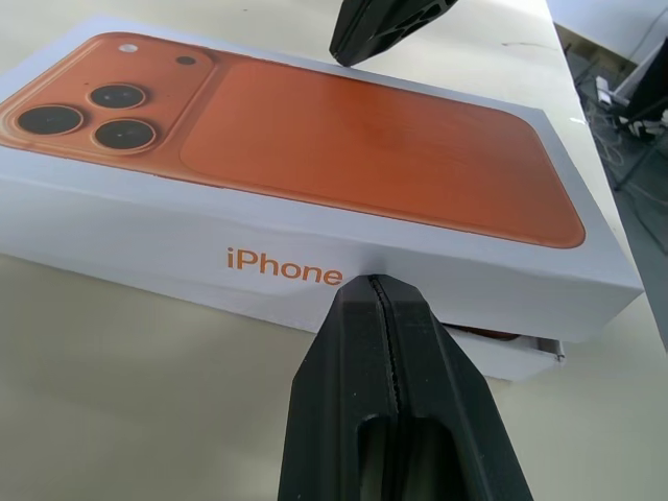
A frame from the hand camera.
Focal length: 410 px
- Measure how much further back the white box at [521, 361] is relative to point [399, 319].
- Subtracting the depth of point [399, 319] from that of the white box at [521, 361] gives 48 mm.
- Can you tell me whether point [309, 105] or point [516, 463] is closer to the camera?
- Between point [309, 105] and point [516, 463], the one closer to the camera is point [516, 463].
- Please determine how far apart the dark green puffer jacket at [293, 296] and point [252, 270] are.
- I can't spot any dark green puffer jacket.
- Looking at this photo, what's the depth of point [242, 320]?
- Point [242, 320] appears at a camera distance of 123 mm.
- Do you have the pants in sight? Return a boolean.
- false
